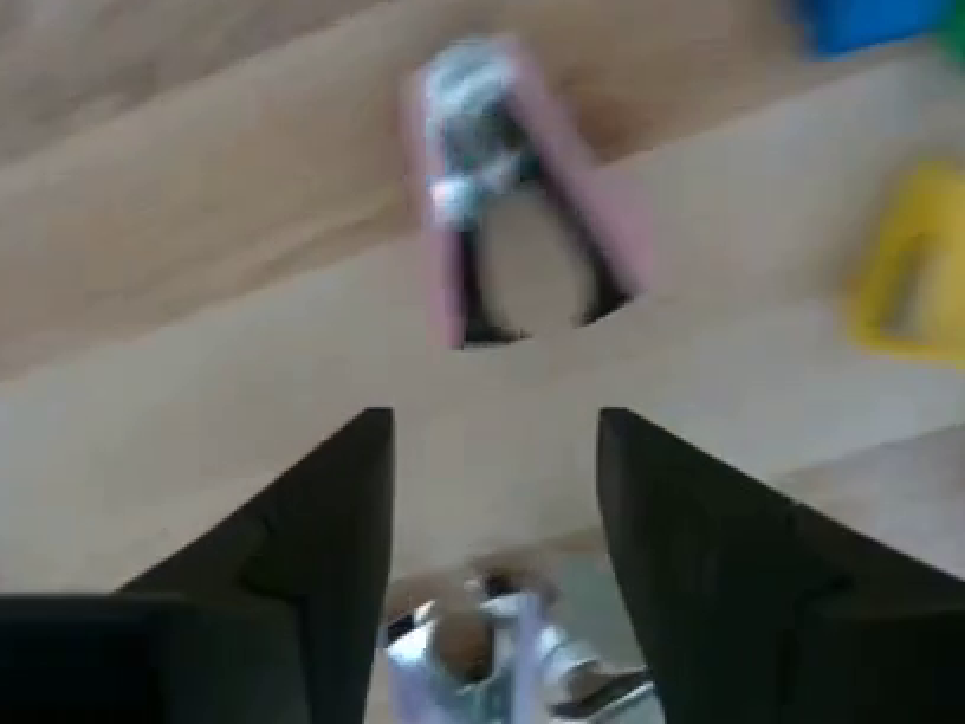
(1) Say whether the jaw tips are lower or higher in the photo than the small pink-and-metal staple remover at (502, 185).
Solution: Lower.
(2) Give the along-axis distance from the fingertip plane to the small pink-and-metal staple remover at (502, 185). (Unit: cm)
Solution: 4.2
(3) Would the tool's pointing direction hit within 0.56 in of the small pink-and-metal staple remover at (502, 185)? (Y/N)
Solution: N.
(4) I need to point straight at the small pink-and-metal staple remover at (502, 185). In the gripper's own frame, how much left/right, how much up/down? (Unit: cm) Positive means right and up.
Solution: (0.3, 2.8)
